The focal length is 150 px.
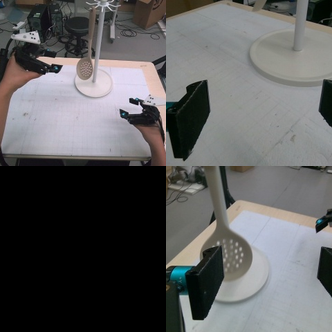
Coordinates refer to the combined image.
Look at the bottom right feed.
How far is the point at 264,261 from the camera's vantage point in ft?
1.469

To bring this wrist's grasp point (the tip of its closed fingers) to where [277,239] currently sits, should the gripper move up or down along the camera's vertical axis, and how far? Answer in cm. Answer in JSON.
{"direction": "up", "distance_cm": 4.1}

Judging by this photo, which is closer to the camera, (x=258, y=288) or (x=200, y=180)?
(x=258, y=288)

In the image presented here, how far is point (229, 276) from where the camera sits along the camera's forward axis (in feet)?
1.004

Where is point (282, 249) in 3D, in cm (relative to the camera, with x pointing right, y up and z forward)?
(11.2, -0.3, 49.4)

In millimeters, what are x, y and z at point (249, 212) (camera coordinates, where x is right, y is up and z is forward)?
(2, 157, 650)

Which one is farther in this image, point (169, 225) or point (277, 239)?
point (169, 225)

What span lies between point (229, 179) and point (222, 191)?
2.336 meters

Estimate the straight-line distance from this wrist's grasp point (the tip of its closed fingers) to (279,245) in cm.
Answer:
40.7

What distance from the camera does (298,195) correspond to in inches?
78.93

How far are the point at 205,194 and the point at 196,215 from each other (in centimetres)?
47.1

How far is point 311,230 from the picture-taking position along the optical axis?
556mm

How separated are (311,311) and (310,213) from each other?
62.24 inches

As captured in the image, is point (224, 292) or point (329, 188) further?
point (329, 188)

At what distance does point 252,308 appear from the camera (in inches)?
14.38

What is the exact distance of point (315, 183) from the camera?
2.256 m

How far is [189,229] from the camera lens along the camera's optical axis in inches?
61.44

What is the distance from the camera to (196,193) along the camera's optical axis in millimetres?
2079

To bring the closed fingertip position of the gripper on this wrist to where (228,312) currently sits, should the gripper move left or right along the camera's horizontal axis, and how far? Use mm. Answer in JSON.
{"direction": "left", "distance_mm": 64}

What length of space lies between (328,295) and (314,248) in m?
0.173

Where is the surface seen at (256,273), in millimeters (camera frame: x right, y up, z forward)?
(23, -69, 420)

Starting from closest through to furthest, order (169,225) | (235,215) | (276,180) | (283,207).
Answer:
(235,215) < (169,225) < (283,207) < (276,180)

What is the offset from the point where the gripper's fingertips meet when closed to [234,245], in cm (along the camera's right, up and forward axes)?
(-4.4, 1.4, 18.4)

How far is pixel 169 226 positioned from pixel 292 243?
1.486 meters

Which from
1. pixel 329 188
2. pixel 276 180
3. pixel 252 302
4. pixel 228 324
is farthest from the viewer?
pixel 276 180

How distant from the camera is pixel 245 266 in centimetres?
30.6

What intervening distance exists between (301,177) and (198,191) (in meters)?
1.614
